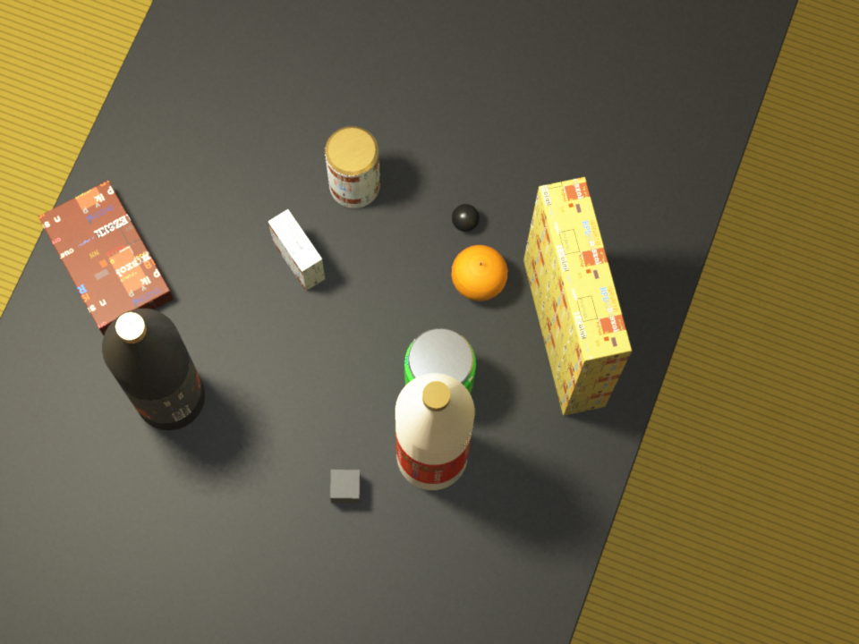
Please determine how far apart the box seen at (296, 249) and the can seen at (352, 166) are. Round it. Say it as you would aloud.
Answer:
Twelve centimetres.
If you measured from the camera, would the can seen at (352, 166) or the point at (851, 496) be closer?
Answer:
The can seen at (352, 166).
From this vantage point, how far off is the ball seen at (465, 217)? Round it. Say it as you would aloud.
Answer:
Two hundred eleven centimetres.
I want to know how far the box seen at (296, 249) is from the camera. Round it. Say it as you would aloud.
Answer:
Two hundred four centimetres.
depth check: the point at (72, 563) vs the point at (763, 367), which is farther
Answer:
The point at (763, 367).
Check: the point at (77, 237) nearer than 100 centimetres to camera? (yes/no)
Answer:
No.
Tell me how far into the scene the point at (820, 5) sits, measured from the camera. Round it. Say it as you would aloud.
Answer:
Three hundred nineteen centimetres.
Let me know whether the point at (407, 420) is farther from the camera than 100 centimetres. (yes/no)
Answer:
Yes.
